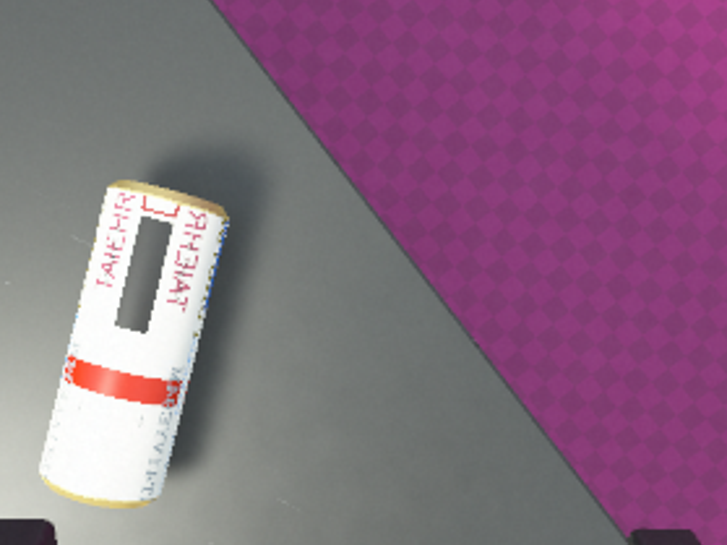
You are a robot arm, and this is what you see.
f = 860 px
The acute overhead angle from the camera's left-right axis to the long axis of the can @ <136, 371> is 76°.
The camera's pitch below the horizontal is 88°.
